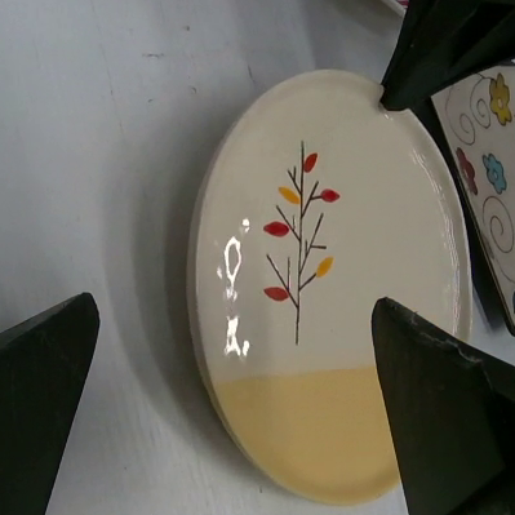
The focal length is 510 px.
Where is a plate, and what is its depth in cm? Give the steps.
Pixel: (331, 284)
Endpoints: (329, 70), (329, 502)
Span in the image = 502 - 70 = 432 px
True span: about 19.6 cm
Distance = focal length * true span / span in the image = 510 * 19.6 / 432 = 23.1 cm
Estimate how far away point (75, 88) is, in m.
0.206
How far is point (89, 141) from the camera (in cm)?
20.4
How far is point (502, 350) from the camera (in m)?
0.380
